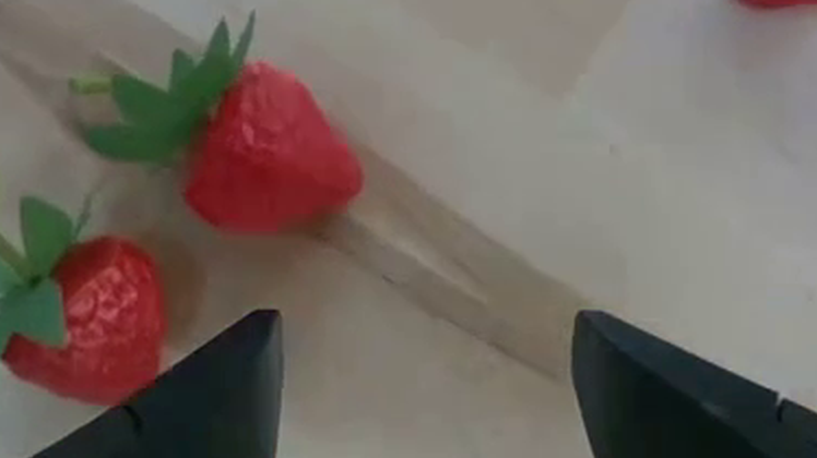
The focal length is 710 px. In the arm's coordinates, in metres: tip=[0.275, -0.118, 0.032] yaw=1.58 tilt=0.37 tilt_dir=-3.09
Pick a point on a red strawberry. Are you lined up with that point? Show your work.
Red strawberry: pixel (274, 164)
Spot straight below the gripper: (432, 306)
Offset right in the picture ≈ -0.030 m
Offset up in the picture ≈ 0.028 m
Picture right, in the arm's axes = (cos(yaw), sin(yaw)) = (cos(1.58), sin(1.58)) = (-0.009, 1.000)
Picture up, in the arm's axes = (-sin(yaw), cos(yaw)) = (-1.000, -0.009)
Move = offset right × picture right + offset up × picture up = -0.030 × (-0.009, 1.000) + 0.028 × (-1.000, -0.009) = (-0.028, -0.030) m
Target = tip + move = (0.275, -0.118) + (-0.028, -0.030) = (0.247, -0.148) m
Distance to move = √((-0.028)² + (-0.030)²) = 0.041 m
Lined up (within 0.02 m)? 0.041 ≥ 0.02, so no
